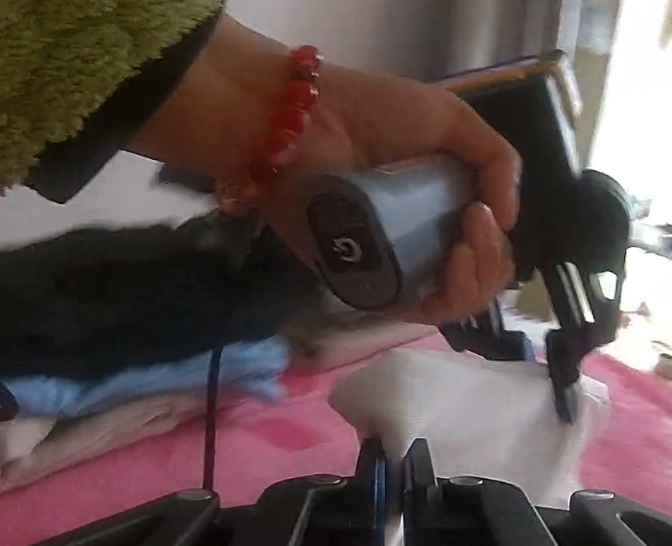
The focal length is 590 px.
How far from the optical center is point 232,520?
8.1 centimetres

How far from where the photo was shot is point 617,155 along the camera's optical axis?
1971 millimetres

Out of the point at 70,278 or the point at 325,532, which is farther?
the point at 70,278

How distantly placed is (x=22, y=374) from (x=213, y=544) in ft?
0.79

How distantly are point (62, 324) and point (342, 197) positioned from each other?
201mm

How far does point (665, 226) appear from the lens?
70.35 inches

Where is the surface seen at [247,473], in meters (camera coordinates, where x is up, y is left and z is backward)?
(-0.096, 0.044, -0.278)

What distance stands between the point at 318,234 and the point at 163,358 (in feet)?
0.58

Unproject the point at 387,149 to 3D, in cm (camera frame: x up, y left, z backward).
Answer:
(4.4, -1.8, -21.1)

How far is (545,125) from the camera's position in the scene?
0.23 metres

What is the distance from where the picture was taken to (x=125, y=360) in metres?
0.32

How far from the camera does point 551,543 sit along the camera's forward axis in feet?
0.23

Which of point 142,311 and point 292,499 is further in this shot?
point 142,311

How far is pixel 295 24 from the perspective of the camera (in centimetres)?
138.1

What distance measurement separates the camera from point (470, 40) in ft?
4.68

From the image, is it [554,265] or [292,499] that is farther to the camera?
[554,265]

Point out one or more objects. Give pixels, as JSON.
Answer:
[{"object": "red bead bracelet", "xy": [283, 121]}]

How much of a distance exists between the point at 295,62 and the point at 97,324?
0.20 m
